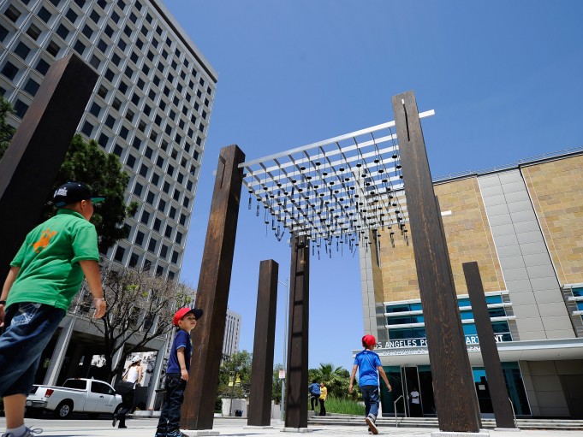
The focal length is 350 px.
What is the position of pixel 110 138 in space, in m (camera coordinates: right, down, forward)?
(-18.93, -8.30, 36.67)

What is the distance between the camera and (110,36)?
3908cm

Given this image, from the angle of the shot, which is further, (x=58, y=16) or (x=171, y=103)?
(x=171, y=103)

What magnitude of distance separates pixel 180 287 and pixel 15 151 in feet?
81.7

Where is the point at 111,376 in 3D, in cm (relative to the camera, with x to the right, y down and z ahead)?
(-1095, 966, 2142)

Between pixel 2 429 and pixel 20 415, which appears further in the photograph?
pixel 2 429

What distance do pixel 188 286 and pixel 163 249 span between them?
556 inches

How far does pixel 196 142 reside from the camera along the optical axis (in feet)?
162

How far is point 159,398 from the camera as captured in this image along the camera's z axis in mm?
37585

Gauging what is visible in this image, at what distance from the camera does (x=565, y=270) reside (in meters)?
24.4

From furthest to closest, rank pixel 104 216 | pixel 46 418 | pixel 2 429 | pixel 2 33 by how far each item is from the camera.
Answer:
pixel 2 33 > pixel 104 216 > pixel 46 418 > pixel 2 429

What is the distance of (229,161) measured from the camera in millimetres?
6939

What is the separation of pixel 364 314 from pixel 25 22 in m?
38.5

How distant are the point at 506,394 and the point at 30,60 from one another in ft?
134

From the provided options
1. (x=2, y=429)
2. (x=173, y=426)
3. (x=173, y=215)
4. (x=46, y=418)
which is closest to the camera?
(x=173, y=426)

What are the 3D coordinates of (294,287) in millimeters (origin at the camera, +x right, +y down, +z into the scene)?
(69, 1804, 9117)

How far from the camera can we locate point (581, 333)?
22644 millimetres

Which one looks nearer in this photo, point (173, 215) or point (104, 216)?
point (104, 216)

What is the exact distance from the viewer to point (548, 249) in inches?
999

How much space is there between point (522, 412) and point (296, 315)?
2221cm

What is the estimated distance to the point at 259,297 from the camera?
29.9 feet

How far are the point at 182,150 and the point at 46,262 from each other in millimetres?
46334

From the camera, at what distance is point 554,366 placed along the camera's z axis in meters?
22.7
